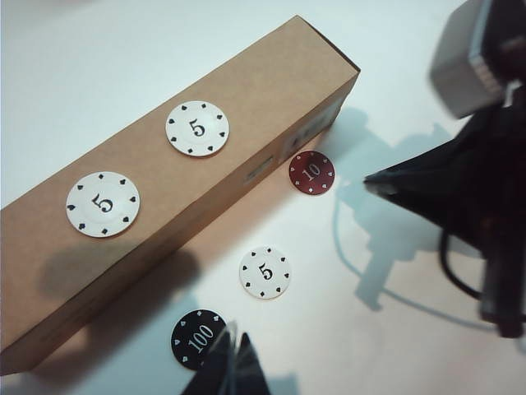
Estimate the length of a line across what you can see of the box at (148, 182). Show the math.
Real size ≈ 8.4 cm
Endpoints: (111, 137), (191, 235)
Size in the image = √((191 − 111)² + (235 − 137)²) = 127 px
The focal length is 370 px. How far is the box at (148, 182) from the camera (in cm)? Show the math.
Distance from the camera = focal length × real size ÷ size in the image = 370 × 8.4 ÷ 127 = 24.5 cm
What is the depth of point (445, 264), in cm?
30.0
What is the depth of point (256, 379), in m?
0.079
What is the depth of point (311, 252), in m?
0.289
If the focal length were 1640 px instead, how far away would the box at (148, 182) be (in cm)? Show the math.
Distance from the camera = focal length × real size ÷ size in the image = 1640 × 8.4 ÷ 127 = 108.5 cm
